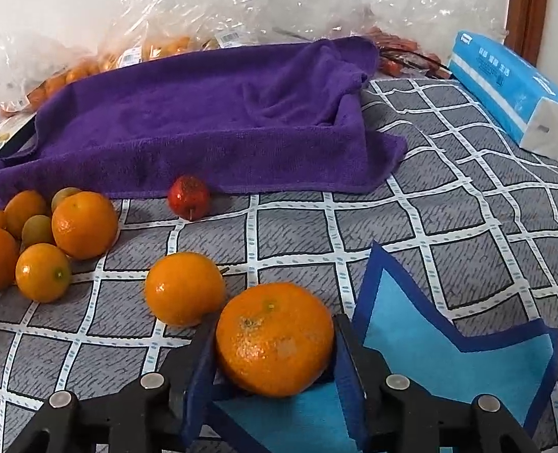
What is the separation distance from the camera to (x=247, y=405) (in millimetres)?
99

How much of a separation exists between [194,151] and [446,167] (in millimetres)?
154

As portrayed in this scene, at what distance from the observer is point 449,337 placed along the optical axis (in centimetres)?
11.3

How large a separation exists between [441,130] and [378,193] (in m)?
0.108

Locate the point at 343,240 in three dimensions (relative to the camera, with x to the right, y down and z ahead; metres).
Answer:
(0.032, 0.007, 0.154)

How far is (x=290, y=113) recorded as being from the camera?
24.4 cm

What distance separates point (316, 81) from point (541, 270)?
23.4 cm

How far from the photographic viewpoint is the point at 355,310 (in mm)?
127

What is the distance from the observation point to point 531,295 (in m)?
0.108

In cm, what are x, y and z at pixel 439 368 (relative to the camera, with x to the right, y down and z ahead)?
(6.4, 5.5, 10.4)

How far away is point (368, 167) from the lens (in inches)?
6.98

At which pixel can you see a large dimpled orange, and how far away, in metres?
(275, 337), 0.092 metres

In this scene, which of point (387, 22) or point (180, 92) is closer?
point (180, 92)

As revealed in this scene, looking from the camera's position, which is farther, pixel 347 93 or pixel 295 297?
pixel 347 93

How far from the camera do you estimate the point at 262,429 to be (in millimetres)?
93

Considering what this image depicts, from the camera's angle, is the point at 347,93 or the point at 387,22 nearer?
the point at 347,93

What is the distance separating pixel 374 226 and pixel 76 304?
0.162 metres

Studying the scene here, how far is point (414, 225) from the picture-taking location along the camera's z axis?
154mm
